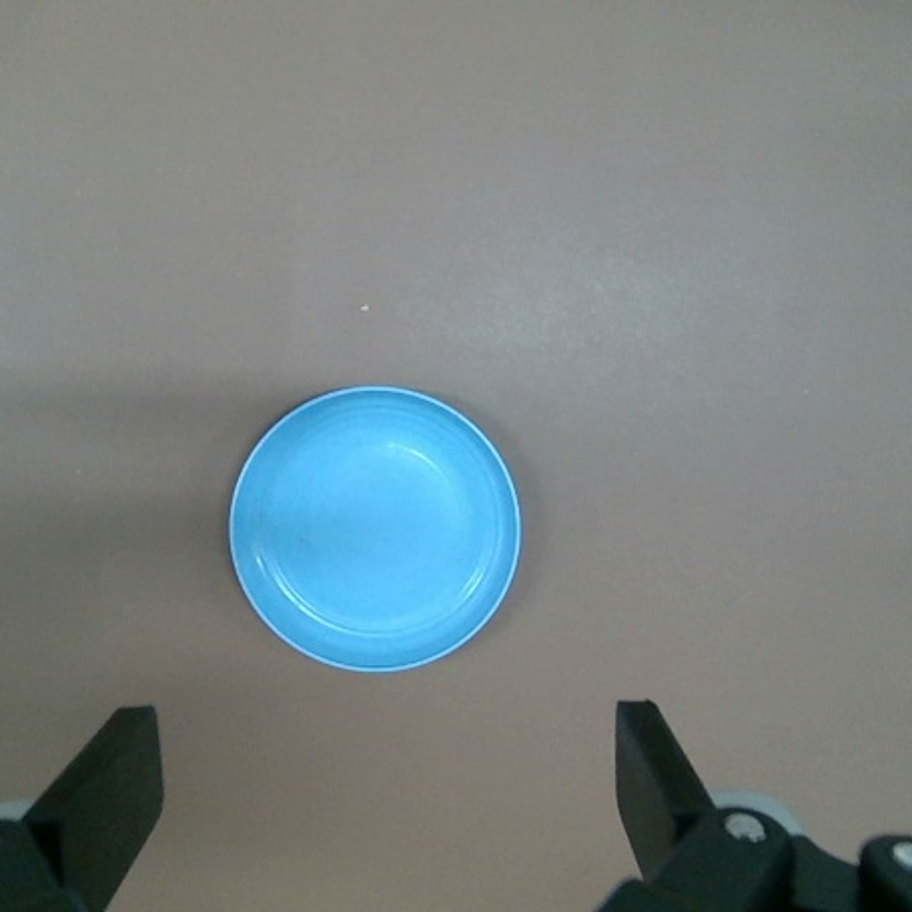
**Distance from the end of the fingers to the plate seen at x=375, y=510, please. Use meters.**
0.382 meters.

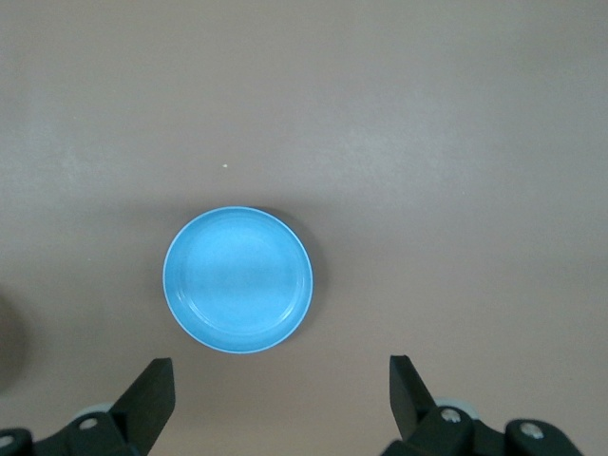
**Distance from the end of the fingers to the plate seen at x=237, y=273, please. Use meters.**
0.343 meters.

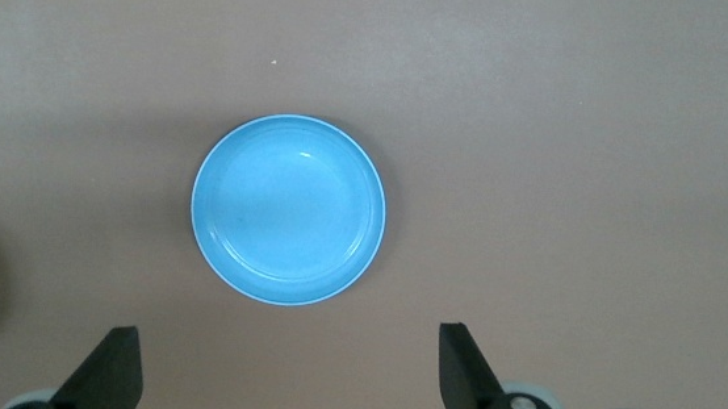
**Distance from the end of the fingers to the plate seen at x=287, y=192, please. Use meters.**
0.369 meters.

